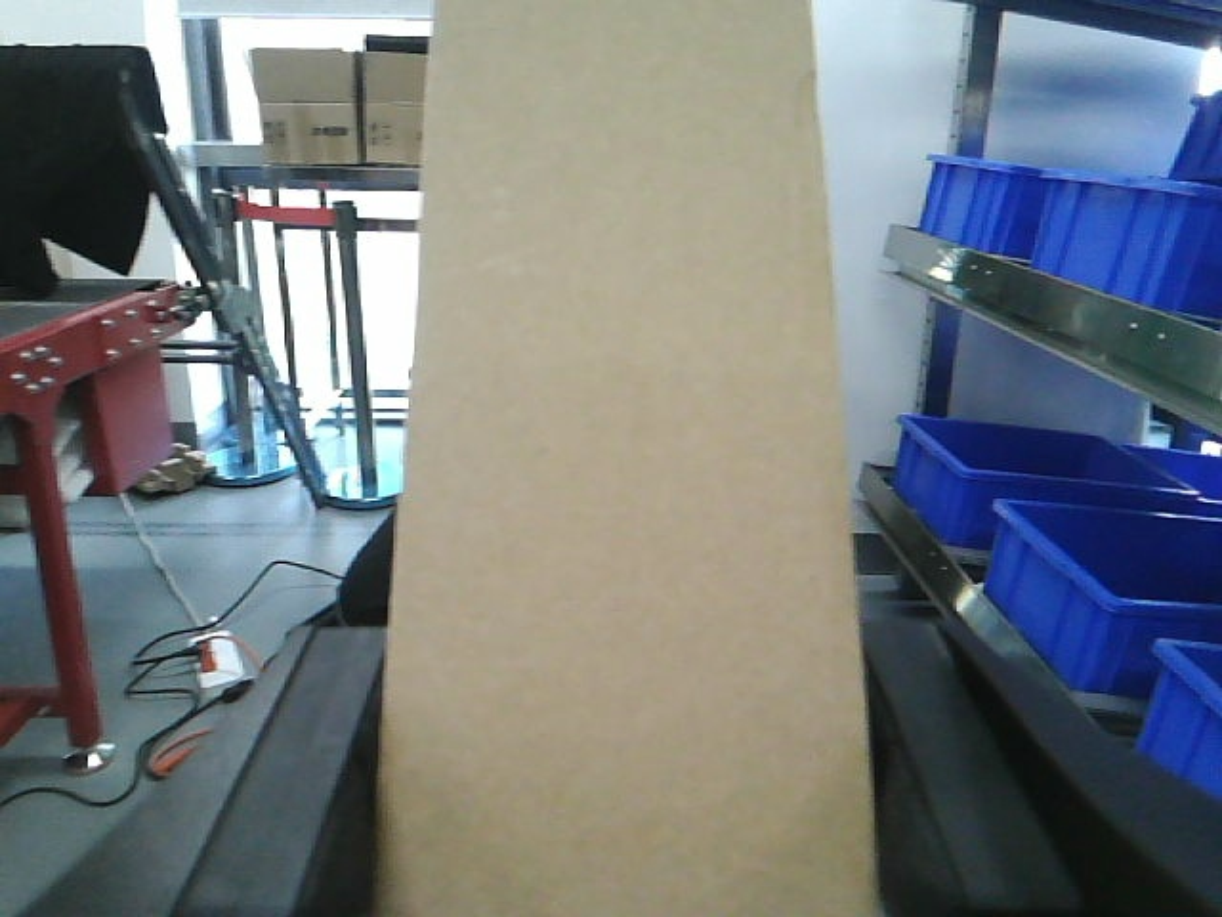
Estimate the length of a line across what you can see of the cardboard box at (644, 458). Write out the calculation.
True size ~ 4.1 cm
Edge pixels: (407, 458), (844, 458)
Apparent size = 844 - 407 = 437 px
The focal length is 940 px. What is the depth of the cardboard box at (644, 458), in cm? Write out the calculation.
Distance = focal length * true size / apparent size = 940 * 4.1 / 437 = 8.8 cm
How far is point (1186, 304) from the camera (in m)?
1.135
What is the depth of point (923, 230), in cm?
179.2
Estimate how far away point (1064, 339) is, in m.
1.324
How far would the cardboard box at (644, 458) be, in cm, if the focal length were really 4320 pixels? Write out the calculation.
Distance = focal length * true size / apparent size = 4320 * 4.1 / 437 = 40.5 cm
